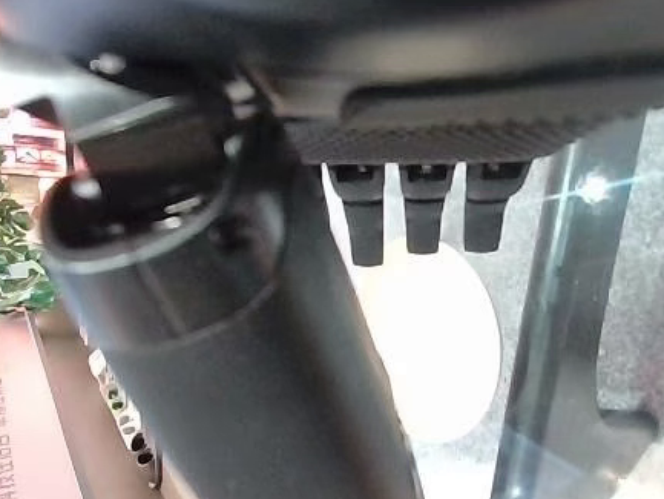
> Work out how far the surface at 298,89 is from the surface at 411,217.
approx. 13.0cm
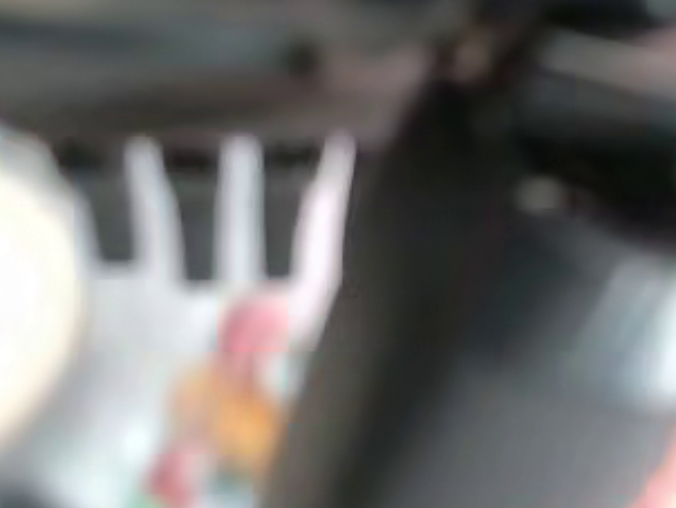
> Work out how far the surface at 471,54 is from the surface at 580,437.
approx. 3.1cm
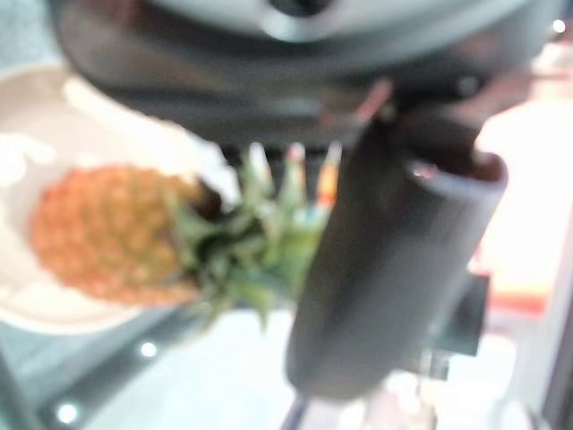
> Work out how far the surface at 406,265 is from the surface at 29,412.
approx. 23.7cm
